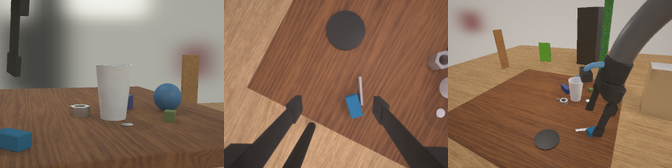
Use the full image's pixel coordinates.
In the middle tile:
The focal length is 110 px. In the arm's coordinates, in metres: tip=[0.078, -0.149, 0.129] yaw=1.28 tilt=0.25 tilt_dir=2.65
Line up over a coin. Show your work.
Coin: pixel (440, 112)
Where the gripper would land: (335, 95)
Offset right in the picture ≈ 0.260 m
Offset up in the picture ≈ -0.041 m
Picture right, in the arm's axes = (cos(yaw), sin(yaw)) = (cos(1.28), sin(1.28)) = (0.287, 0.958)
Picture up, in the arm's axes = (-sin(yaw), cos(yaw)) = (-0.958, 0.287)
Move = offset right × picture right + offset up × picture up = 0.260 × (0.287, 0.958) + (-0.041) × (-0.958, 0.287) = (0.114, 0.237) m
New position = tip + move = (0.078, -0.149) + (0.114, 0.237) = (0.192, 0.088) m
Distance to move = √(0.114² + 0.237²) = 0.263 m
Lined up before the move (within 0.02 m)? 0.263 ≥ 0.02, so no
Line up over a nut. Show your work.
Nut: pixel (435, 61)
Where the gripper would land: (335, 95)
Offset right in the picture ≈ 0.228 m
Offset up in the picture ≈ 0.082 m
Picture right, in the arm's axes = (cos(yaw), sin(yaw)) = (cos(1.28), sin(1.28)) = (0.287, 0.958)
Picture up, in the arm's axes = (-sin(yaw), cos(yaw)) = (-0.958, 0.287)
Move = offset right × picture right + offset up × picture up = 0.228 × (0.287, 0.958) + 0.082 × (-0.958, 0.287) = (-0.013, 0.242) m
New position = tip + move = (0.078, -0.149) + (-0.013, 0.242) = (0.065, 0.093) m
Distance to move = √((-0.013)² + 0.242²) = 0.242 m
Lined up before the move (within 0.02 m)? 0.242 ≥ 0.02, so no
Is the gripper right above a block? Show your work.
Block: pixel (353, 105)
Where the gripper would land: (335, 95)
Offset right in the picture ≈ 0.041 m
Offset up in the picture ≈ -0.019 m
Picture right, in the arm's axes = (cos(yaw), sin(yaw)) = (cos(1.28), sin(1.28)) = (0.287, 0.958)
Picture up, in the arm's axes = (-sin(yaw), cos(yaw)) = (-0.958, 0.287)
Move = offset right × picture right + offset up × picture up = 0.041 × (0.287, 0.958) + (-0.019) × (-0.958, 0.287) = (0.030, 0.034) m
New position = tip + move = (0.078, -0.149) + (0.030, 0.034) = (0.108, -0.115) m
Distance to move = √(0.030² + 0.034²) = 0.045 m
Lined up (within 0.02 m)? 0.045 ≥ 0.02, so no
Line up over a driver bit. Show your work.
Driver bit: pixel (360, 90)
Where the gripper would land: (335, 95)
Offset right in the picture ≈ 0.060 m
Offset up in the picture ≈ 0.013 m
Picture right, in the arm's axes = (cos(yaw), sin(yaw)) = (cos(1.28), sin(1.28)) = (0.287, 0.958)
Picture up, in the arm's axes = (-sin(yaw), cos(yaw)) = (-0.958, 0.287)
Move = offset right × picture right + offset up × picture up = 0.060 × (0.287, 0.958) + 0.013 × (-0.958, 0.287) = (0.005, 0.061) m
New position = tip + move = (0.078, -0.149) + (0.005, 0.061) = (0.083, -0.088) m
Distance to move = √(0.005² + 0.061²) = 0.061 m
Lined up before the move (within 0.02 m)? 0.061 ≥ 0.02, so no
